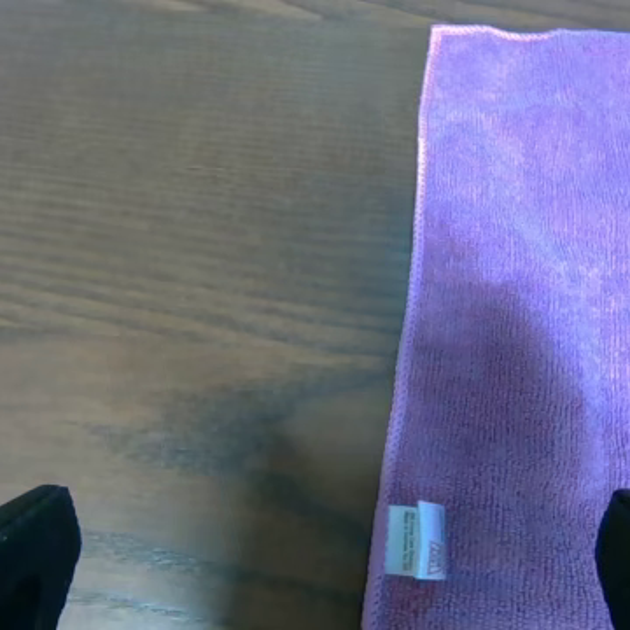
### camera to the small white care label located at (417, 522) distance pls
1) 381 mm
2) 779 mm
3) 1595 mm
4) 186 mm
4) 186 mm

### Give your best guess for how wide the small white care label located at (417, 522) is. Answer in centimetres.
1.9 cm.

